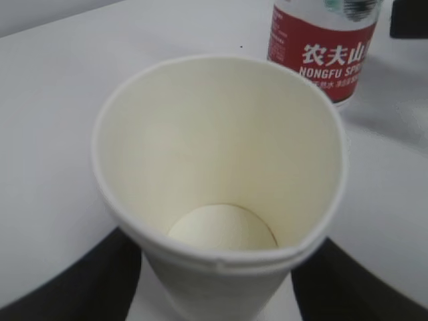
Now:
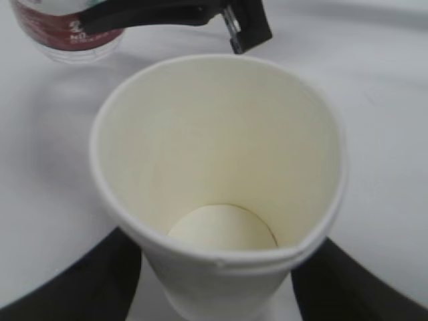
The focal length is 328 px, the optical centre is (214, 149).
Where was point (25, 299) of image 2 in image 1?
on the gripper
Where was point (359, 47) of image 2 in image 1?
out of view
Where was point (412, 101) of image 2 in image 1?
out of view
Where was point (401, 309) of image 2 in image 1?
on the gripper
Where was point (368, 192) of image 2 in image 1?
out of view
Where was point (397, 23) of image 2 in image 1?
out of view
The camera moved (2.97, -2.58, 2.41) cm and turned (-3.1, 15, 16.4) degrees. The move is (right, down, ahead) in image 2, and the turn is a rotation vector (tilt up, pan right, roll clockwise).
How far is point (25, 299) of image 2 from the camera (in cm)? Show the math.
In image 1: it moves with the camera, so can't triangulate
Depth by eye ≈ 7.1 cm
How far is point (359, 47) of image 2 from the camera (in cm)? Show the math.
In image 1: out of view, so can't triangulate
Depth by eye ≈ 30.4 cm
